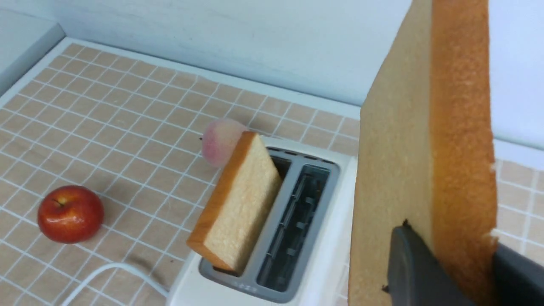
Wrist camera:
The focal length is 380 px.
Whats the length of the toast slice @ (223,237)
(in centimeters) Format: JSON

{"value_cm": 10.8}

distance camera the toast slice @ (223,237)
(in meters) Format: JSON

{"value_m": 0.310}

